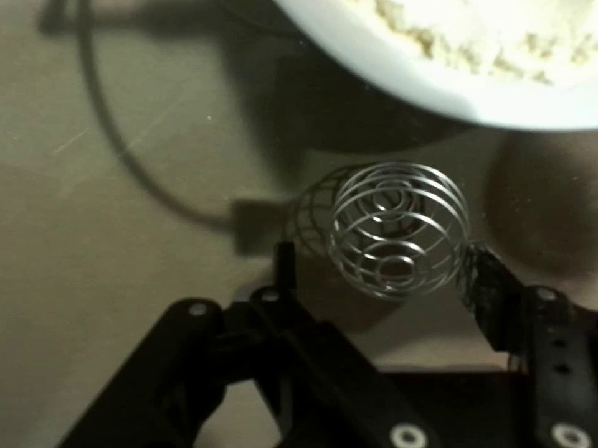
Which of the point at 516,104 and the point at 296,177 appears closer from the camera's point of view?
the point at 516,104

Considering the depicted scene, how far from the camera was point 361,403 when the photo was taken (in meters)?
0.076

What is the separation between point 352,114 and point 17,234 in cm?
17.5

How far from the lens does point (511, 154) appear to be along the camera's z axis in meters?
0.182

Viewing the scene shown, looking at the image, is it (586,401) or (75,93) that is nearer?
(586,401)

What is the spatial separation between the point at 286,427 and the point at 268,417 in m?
0.197

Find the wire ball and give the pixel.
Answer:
(400,231)

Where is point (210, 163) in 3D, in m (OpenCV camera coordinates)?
(-0.038, -0.026, 0.197)

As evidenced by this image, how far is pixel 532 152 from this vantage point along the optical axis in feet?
0.591

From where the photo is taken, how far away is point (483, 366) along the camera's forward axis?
0.808 ft

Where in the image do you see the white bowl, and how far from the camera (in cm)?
[445,90], 11.0 cm

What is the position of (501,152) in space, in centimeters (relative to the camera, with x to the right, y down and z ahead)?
(8.0, -2.9, 18.1)

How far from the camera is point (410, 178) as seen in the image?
18.9 cm

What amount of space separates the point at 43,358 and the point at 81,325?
0.044 meters

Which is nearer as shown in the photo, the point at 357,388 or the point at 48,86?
the point at 357,388

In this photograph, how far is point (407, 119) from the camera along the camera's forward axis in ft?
0.584

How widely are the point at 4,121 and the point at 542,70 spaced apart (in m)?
0.203

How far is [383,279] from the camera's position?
21.6cm

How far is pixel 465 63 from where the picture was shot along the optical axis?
115 mm
